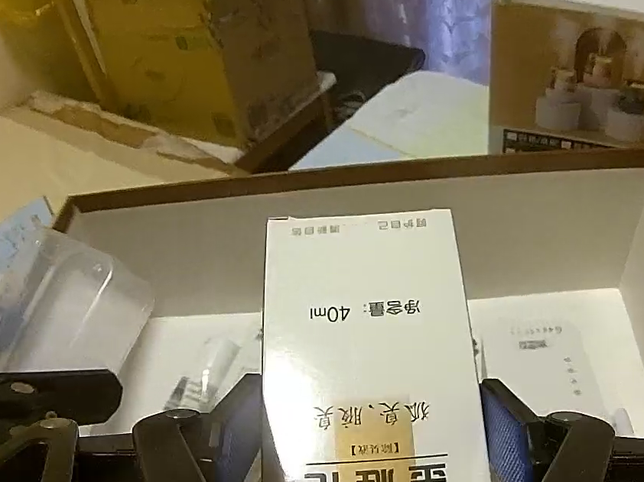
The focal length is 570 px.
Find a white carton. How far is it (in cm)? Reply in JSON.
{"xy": [375, 457], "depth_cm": 12.3}
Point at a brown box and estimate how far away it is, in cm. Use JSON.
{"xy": [202, 32], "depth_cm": 92.2}
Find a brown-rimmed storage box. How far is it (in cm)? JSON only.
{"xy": [601, 239], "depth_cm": 32.5}
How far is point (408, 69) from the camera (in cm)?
149.9
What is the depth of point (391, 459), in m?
0.123
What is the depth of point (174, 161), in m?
1.006
